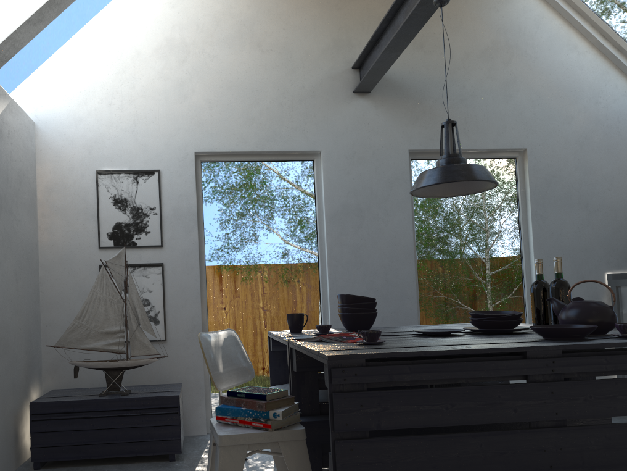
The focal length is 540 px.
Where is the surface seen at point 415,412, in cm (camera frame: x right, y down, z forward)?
(33, 58, 179)

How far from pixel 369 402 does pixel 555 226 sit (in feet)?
11.2

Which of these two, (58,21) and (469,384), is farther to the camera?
(58,21)

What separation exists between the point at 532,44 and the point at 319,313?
2.80 meters

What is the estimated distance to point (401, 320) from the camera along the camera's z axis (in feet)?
14.0

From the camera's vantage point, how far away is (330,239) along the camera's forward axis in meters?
4.22

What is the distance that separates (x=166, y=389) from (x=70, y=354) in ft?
2.74

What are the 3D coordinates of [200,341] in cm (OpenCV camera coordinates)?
(-62, 57, 286)

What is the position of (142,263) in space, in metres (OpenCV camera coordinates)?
(-1.27, 0.20, 3.89)

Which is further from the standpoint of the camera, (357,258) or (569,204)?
(569,204)

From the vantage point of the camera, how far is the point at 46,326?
369 cm

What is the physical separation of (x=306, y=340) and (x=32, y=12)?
7.81 feet

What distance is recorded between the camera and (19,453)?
3.07 meters

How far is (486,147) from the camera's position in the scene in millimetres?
4575

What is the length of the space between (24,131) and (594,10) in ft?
14.7

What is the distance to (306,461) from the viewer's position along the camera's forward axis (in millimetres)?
1953

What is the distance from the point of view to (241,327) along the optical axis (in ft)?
13.4

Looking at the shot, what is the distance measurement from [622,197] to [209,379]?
3.65m

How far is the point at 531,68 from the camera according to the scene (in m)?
4.74

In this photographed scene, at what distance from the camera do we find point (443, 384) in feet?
8.59

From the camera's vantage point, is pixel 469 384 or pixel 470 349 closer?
pixel 470 349

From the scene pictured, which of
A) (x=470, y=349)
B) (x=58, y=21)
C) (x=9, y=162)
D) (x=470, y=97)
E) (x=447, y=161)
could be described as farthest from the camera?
(x=58, y=21)

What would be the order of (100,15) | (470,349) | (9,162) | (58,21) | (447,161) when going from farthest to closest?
(58,21)
(100,15)
(9,162)
(447,161)
(470,349)
